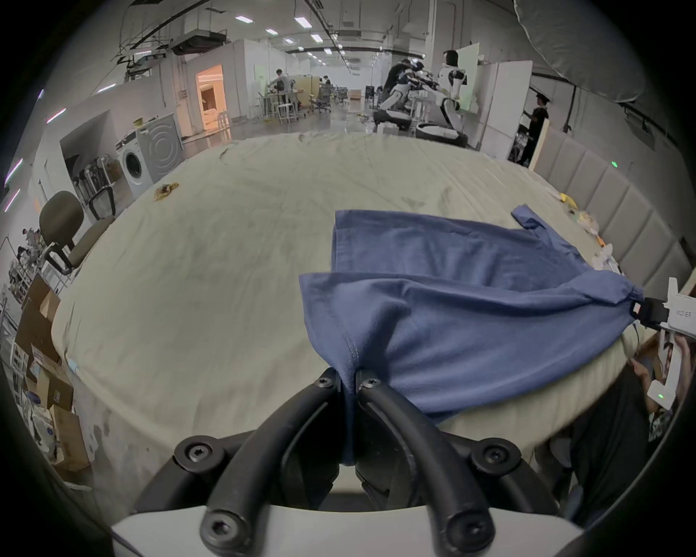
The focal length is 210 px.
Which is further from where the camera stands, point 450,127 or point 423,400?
point 450,127

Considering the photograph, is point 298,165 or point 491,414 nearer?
point 491,414

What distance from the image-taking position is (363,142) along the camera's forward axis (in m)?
0.672

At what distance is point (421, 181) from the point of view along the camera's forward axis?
1.465ft

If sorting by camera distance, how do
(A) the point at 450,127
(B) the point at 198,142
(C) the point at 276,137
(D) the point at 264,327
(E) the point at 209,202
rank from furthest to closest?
(B) the point at 198,142
(A) the point at 450,127
(C) the point at 276,137
(E) the point at 209,202
(D) the point at 264,327

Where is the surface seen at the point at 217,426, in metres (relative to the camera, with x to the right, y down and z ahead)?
(-0.120, 0.135, 0.132)

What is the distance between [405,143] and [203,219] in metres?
0.795

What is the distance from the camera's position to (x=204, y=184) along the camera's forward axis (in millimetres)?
450

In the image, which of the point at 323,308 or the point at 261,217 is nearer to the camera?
the point at 323,308

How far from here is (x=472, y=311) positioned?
189mm

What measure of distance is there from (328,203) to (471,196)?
351mm

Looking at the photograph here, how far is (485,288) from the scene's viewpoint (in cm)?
20.5

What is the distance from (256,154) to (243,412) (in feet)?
2.422

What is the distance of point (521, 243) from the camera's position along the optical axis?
0.294m

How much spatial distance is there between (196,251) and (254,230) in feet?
0.347

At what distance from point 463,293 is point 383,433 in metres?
0.173

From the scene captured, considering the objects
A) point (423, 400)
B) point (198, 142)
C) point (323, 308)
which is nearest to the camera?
point (423, 400)

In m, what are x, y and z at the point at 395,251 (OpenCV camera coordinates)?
(0.061, -0.036, 0.264)

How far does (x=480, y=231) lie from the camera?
11.93 inches

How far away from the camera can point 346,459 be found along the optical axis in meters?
0.079

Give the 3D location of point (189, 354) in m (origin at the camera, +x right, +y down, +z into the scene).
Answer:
(-0.174, 0.083, 0.173)

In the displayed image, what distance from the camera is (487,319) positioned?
0.184m

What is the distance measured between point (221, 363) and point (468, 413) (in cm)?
24.5
